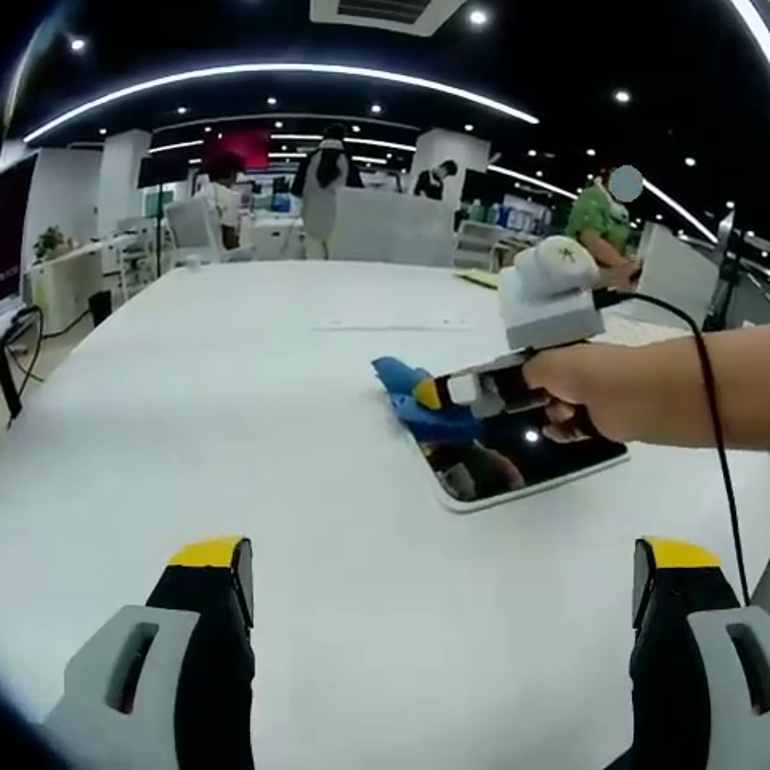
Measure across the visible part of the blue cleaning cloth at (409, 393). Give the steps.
True span ~ 12.2 cm
Opposite edges: (374, 359), (460, 442)
Apparent span = sqrt((460 - 374)**2 + (442 - 359)**2) = 120 px
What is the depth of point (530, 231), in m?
5.421
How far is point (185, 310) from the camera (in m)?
0.495
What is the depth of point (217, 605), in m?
0.060
